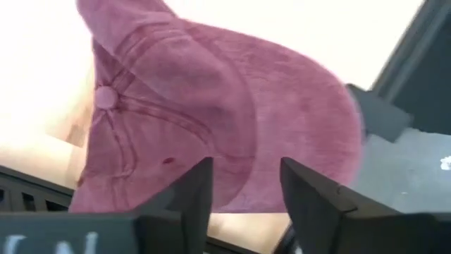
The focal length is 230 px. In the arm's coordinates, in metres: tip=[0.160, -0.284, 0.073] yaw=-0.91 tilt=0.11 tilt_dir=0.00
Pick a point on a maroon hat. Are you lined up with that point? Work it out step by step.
Maroon hat: pixel (211, 121)
Where the gripper would land: (236, 137)
Offset right in the picture: about -0.018 m
Offset up in the picture: about 0.011 m
Picture right, in the arm's axes = (cos(yaw), sin(yaw)) = (cos(-0.91), sin(-0.91)) = (0.614, -0.790)
Picture up, in the arm's axes = (-sin(yaw), cos(yaw)) = (0.790, 0.614)
Move = offset right * picture right + offset up * picture up = -0.018 * (0.614, -0.790) + 0.011 * (0.790, 0.614) = (-0.002, 0.021) m
Goal = tip + move = (0.160, -0.284) + (-0.002, 0.021) = (0.158, -0.263) m
Distance to move = sqrt((-0.002)^2 + 0.021^2) = 0.021 m
Lined up (within 0.02 m)? 0.021 >= 0.02, so no
